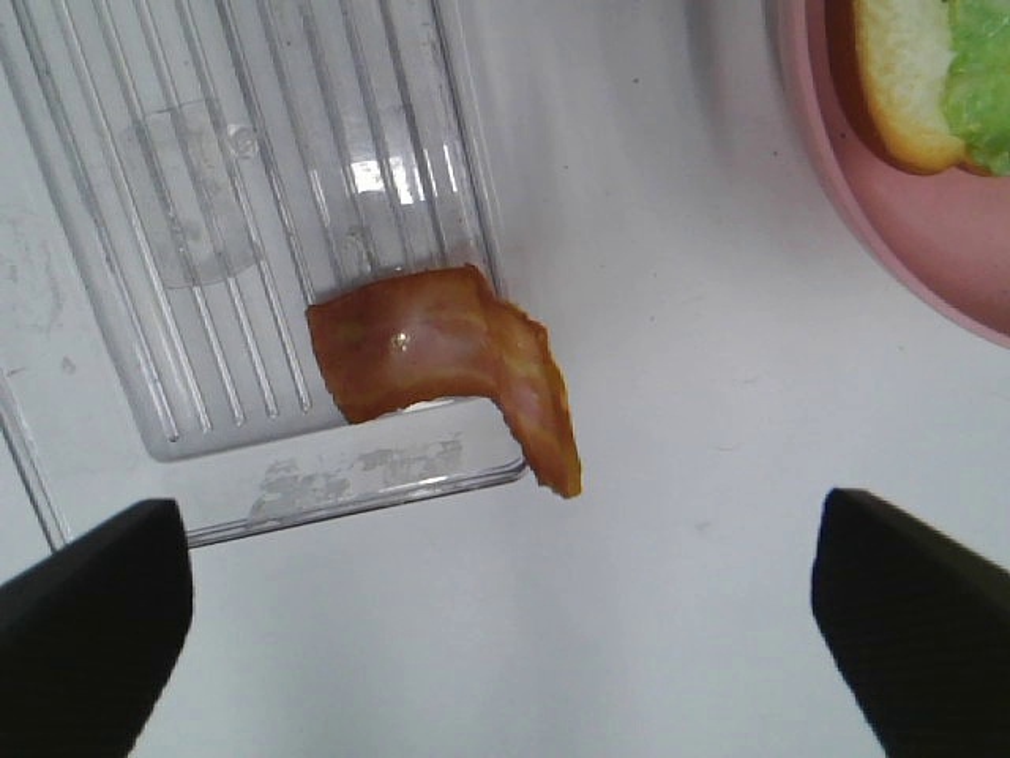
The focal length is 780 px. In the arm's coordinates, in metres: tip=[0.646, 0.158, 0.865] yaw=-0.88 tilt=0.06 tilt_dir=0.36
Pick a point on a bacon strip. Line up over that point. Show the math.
Bacon strip: pixel (450, 360)
Spot straight below the gripper: (490, 368)
Error right in the picture ≈ -0.012 m
Error up in the picture ≈ -0.012 m
Picture right, in the arm's axes = (cos(yaw), sin(yaw)) = (cos(-0.88), sin(-0.88)) = (0.637, -0.771)
Picture up, in the arm's axes = (-sin(yaw), cos(yaw)) = (0.771, 0.637)
Move = error right × picture right + error up × picture up = -0.012 × (0.637, -0.771) + (-0.012) × (0.771, 0.637) = (-0.017, 0.002) m
Goal = tip + move = (0.646, 0.158) + (-0.017, 0.002) = (0.629, 0.160) m
Length of the move = √((-0.017)² + 0.002²) = 0.017 m
Lined up before moving (within 0.02 m)? 0.017 < 0.02, so yes
